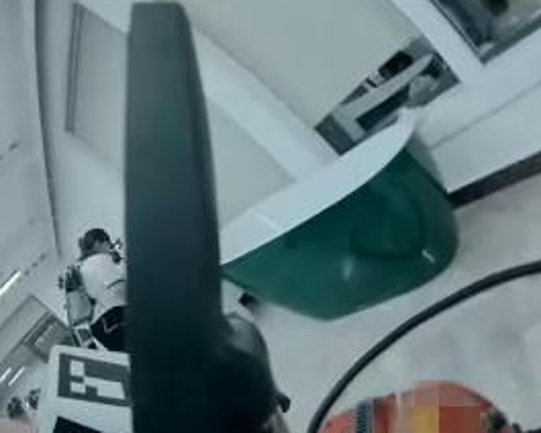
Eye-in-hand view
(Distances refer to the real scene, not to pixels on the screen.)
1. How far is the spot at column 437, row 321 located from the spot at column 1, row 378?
6.240 m
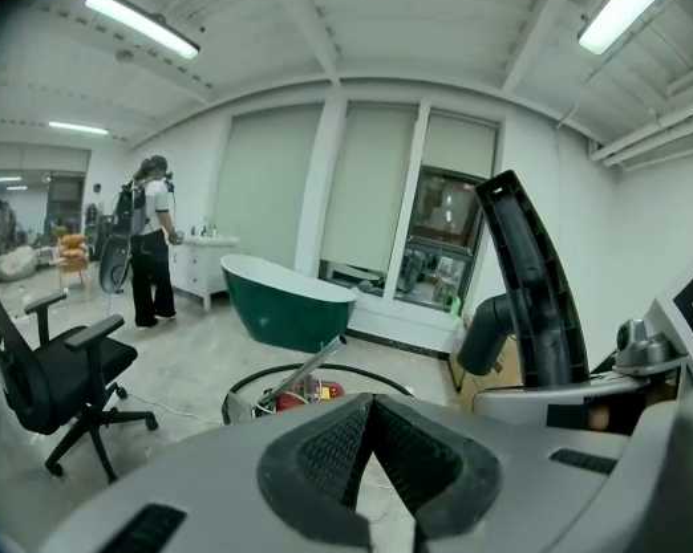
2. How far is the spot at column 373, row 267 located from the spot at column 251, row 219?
1.567 m
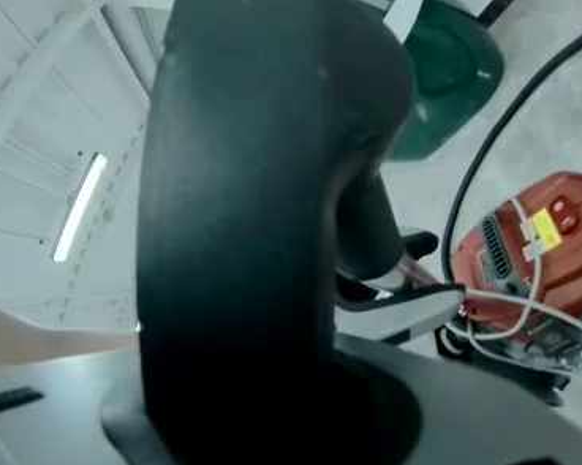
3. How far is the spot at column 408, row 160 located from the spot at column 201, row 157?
1.548 m
